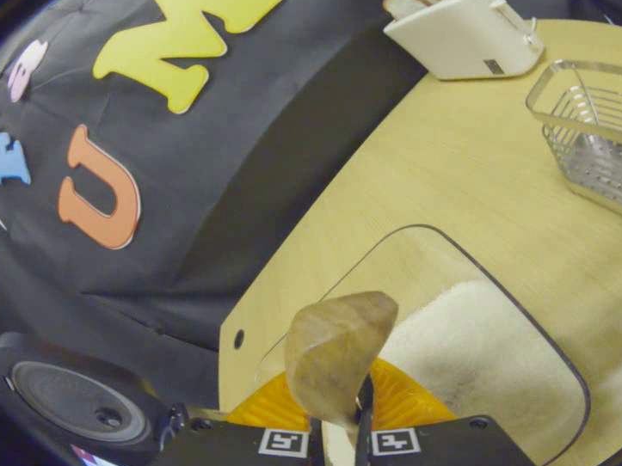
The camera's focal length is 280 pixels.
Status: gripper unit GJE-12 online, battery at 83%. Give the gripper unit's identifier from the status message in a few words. GJE-12
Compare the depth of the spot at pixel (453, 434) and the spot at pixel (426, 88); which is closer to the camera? spot at pixel (453, 434)
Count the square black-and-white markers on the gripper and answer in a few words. Two markers
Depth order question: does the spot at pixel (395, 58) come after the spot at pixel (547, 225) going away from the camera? yes
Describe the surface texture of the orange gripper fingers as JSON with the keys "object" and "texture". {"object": "orange gripper fingers", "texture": "ridged"}
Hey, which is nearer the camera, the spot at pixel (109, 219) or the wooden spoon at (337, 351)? wooden spoon at (337, 351)
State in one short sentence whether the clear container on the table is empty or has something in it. The clear container has some white material in it.
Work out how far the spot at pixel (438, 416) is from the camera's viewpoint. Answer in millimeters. 71
